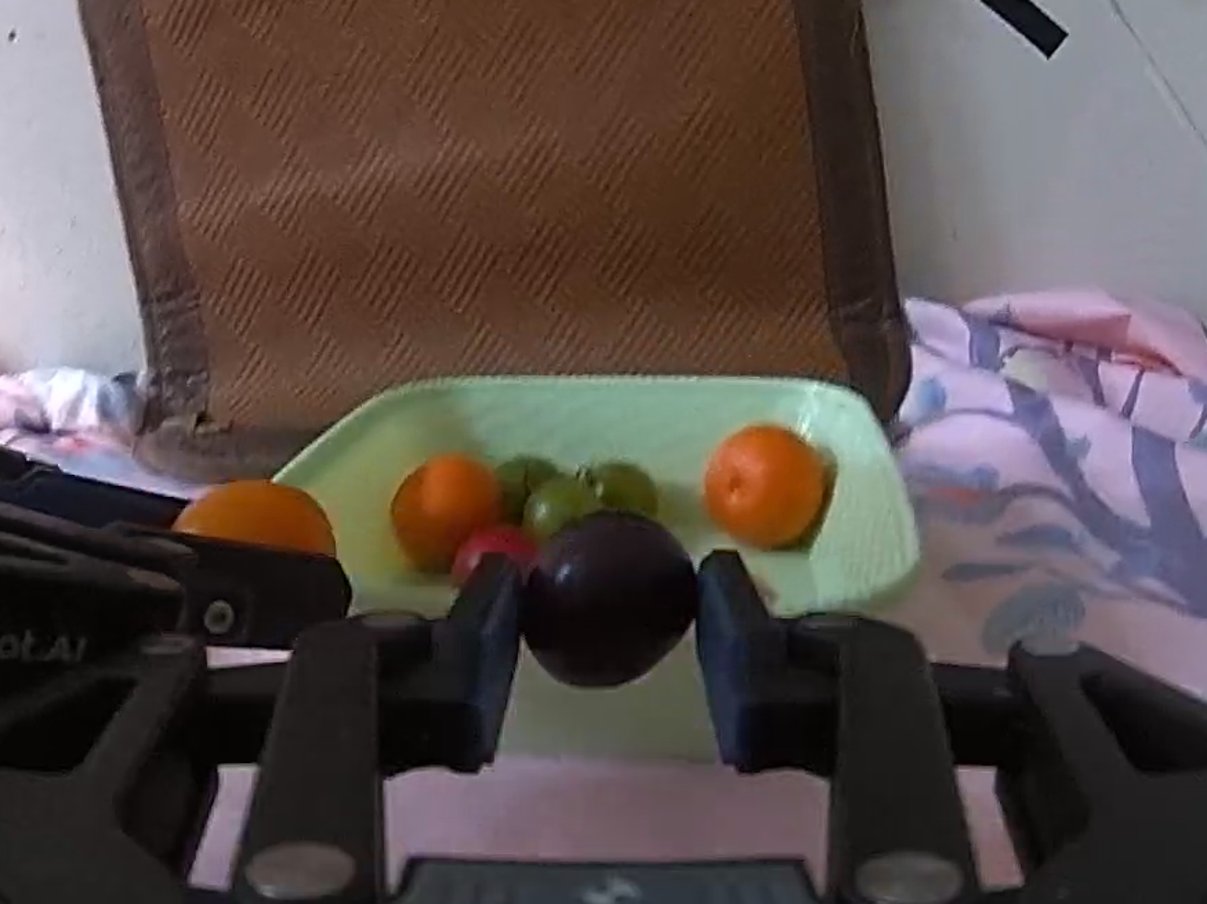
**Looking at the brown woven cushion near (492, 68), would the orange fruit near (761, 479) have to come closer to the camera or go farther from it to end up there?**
farther

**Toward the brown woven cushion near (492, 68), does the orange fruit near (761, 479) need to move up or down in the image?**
up

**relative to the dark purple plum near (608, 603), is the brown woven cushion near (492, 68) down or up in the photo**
up

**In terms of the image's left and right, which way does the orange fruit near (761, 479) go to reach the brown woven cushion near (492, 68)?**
left

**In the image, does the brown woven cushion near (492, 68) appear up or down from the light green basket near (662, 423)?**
up

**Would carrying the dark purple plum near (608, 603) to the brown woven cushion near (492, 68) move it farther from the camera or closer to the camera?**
farther

